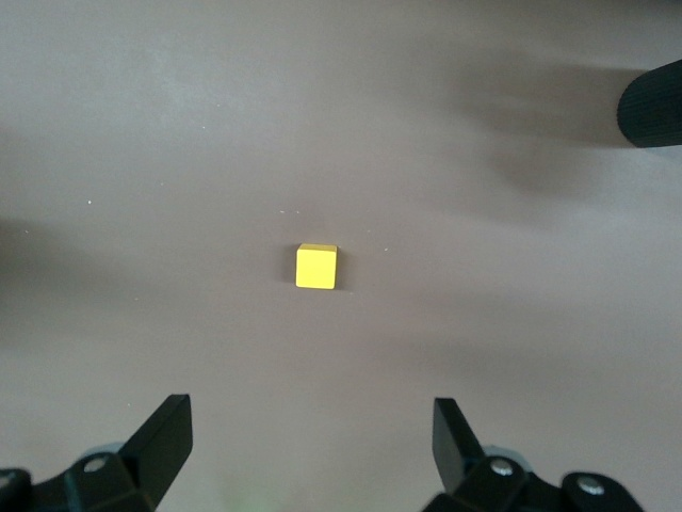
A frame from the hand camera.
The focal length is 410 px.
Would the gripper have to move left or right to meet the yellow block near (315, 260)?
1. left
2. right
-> 1. left
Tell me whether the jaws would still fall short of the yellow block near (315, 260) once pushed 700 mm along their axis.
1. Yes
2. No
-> 2. No
